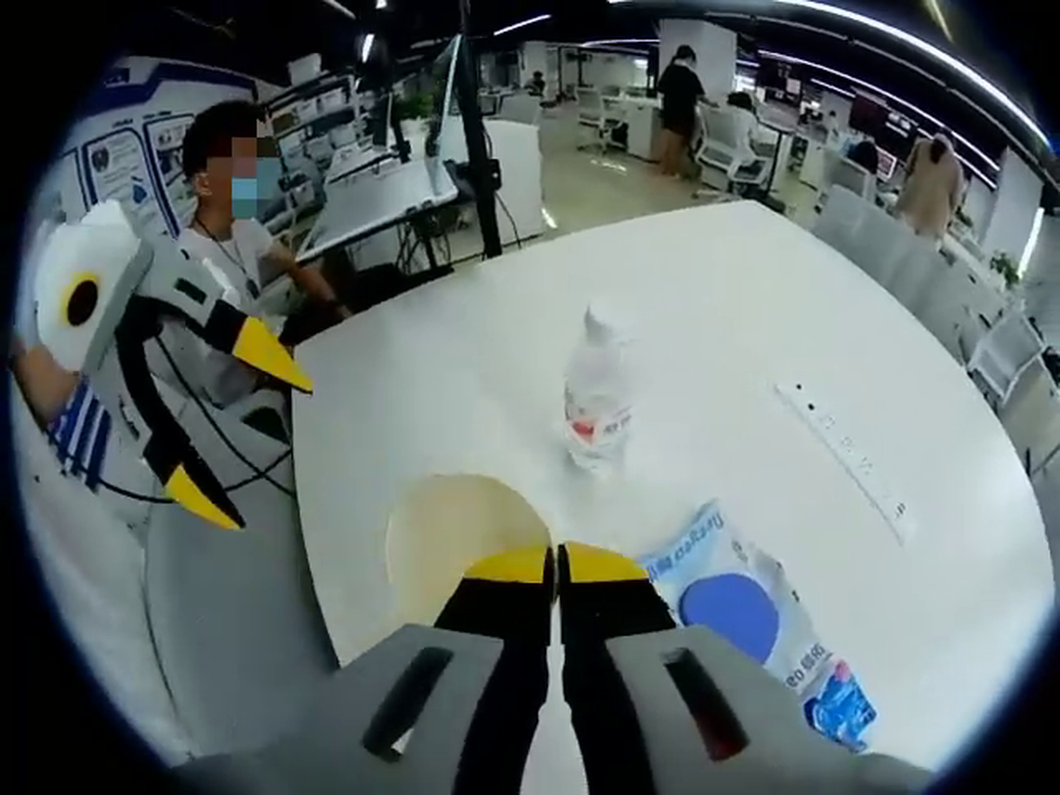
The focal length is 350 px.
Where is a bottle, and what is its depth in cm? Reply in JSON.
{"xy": [598, 396], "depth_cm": 23.9}
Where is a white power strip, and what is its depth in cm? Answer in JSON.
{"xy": [815, 414], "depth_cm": 34.8}
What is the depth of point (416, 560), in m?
0.116
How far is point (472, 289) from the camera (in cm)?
53.2
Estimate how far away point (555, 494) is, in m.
0.318
